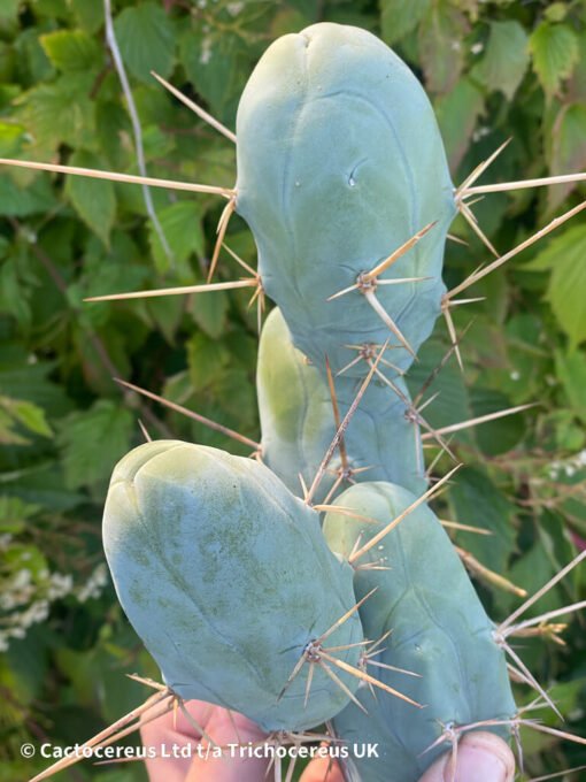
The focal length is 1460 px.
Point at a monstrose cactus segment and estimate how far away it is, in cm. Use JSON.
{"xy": [342, 189], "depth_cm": 32.8}
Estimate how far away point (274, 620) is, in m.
0.306
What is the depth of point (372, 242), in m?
0.336
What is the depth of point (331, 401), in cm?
38.2
